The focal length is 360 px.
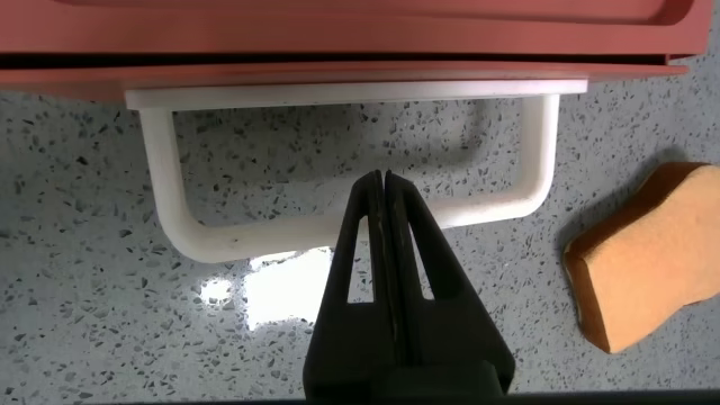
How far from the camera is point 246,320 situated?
0.167 m

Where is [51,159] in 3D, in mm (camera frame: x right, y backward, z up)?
(-111, -132, 15)

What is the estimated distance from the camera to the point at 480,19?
89 mm

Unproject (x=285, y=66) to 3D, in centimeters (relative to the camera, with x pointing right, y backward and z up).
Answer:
(-1.3, -6.9, 2.6)

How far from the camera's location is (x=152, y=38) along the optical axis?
0.066 meters

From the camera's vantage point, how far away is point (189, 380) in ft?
0.540

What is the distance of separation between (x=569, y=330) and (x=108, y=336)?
0.855 ft

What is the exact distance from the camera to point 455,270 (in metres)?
0.081

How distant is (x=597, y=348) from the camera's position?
0.817 ft

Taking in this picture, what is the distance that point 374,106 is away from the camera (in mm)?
166

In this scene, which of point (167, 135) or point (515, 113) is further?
point (515, 113)

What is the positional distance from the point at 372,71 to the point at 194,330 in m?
0.139

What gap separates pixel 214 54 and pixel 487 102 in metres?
0.153

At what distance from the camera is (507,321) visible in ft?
0.715

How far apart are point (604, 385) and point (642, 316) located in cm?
7.2

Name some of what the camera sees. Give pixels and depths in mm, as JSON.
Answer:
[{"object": "handle", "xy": [169, 197], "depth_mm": 108}]

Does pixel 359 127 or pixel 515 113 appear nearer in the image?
pixel 359 127

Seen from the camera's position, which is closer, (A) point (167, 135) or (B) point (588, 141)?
(A) point (167, 135)
